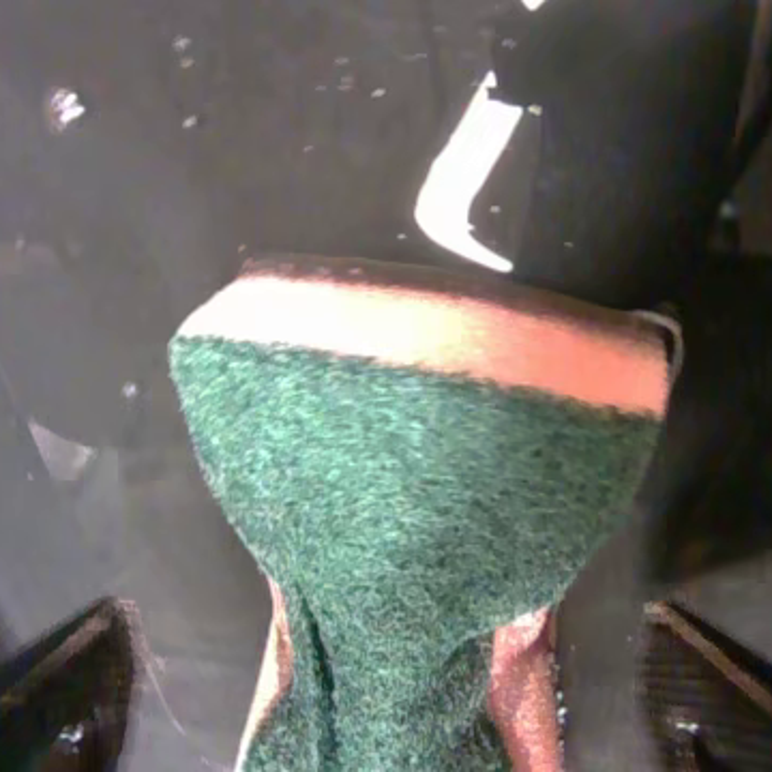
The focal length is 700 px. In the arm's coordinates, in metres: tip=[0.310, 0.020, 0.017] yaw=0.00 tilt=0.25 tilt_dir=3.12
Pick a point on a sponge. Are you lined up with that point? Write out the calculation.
Sponge: at (423, 406)
Where the gripper would land: (384, 638)
Error right in the picture: about 0.005 m
Error up in the picture: about 0.037 m
Picture right, in the arm's axes = (cos(yaw), sin(yaw)) = (cos(0.00), sin(0.00)) = (1.000, 0.000)
Picture up, in the arm's axes = (-sin(yaw), cos(yaw)) = (0.000, 1.000)
Move = error right * picture right + error up * picture up = 0.005 * (1.000, 0.000) + 0.037 * (0.000, 1.000) = (0.005, 0.037) m
Target = tip + move = (0.310, 0.020) + (0.005, 0.037) = (0.315, 0.057) m
Length of the move = sqrt(0.005^2 + 0.037^2) = 0.037 m
Lined up (within 0.02 m)? 0.037 >= 0.02, so no
